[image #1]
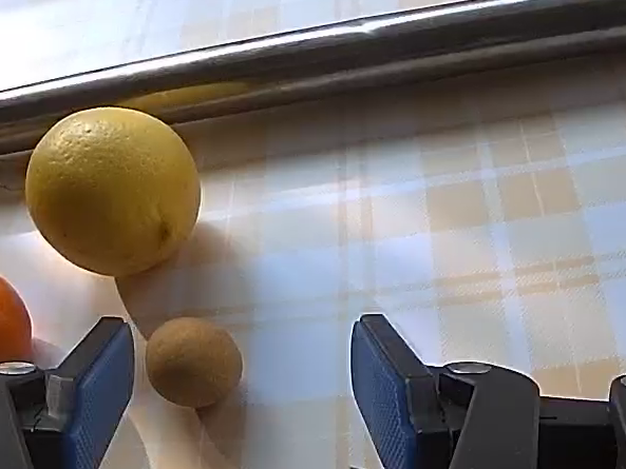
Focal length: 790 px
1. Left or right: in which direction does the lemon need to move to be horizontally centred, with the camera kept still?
right
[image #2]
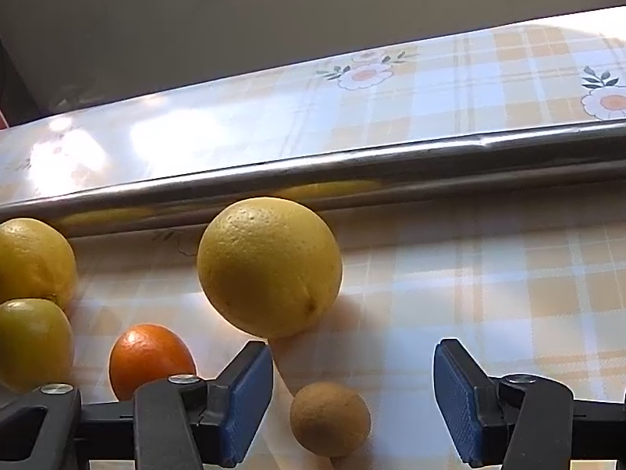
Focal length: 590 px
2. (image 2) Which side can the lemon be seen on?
left
